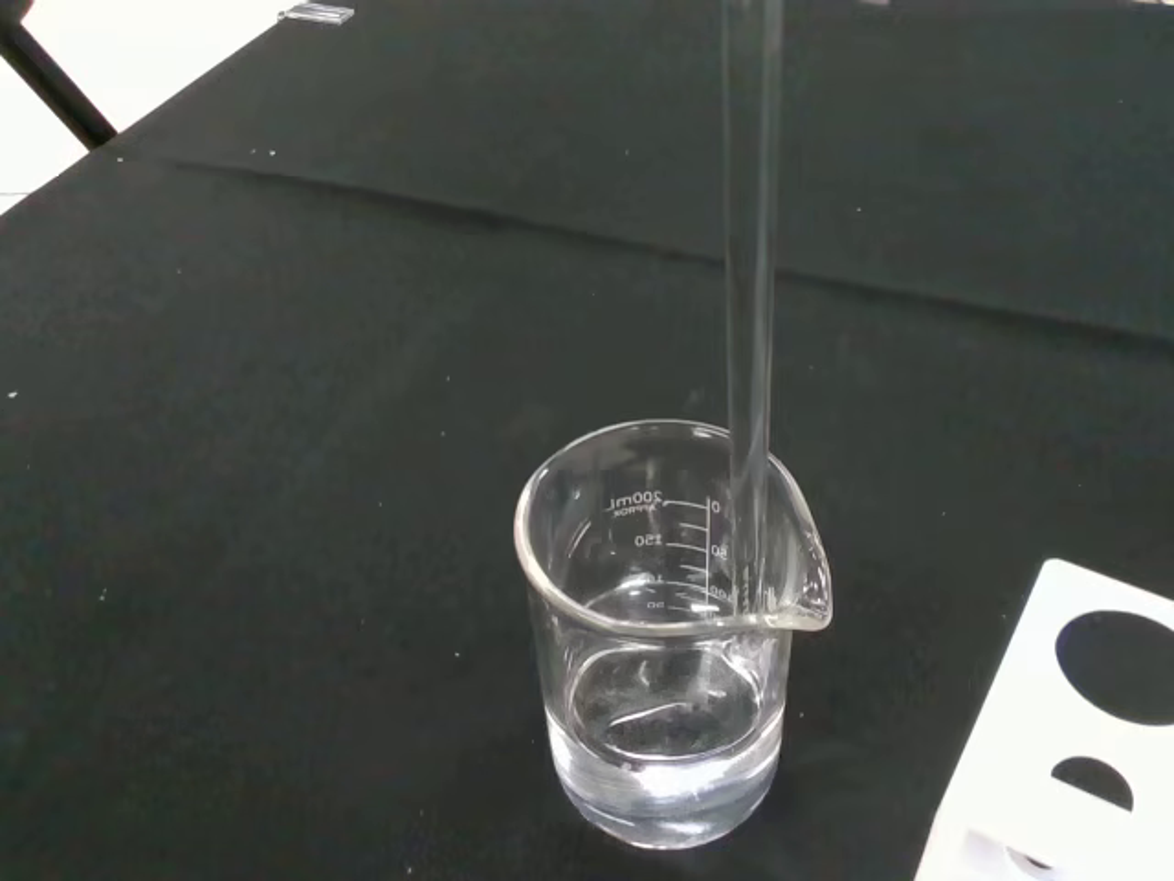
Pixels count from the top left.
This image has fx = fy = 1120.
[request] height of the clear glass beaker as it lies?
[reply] 3.7 inches
